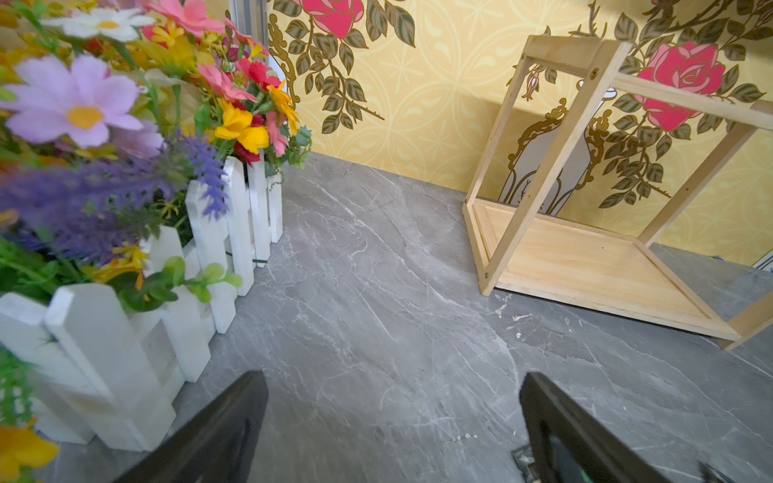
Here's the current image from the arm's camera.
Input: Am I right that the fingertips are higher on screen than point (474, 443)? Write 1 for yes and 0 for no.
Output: 1
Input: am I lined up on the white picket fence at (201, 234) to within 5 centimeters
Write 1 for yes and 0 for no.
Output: 0
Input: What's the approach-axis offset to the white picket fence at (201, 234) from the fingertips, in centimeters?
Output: roughly 7.2 centimeters
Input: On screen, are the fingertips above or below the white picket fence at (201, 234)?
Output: below
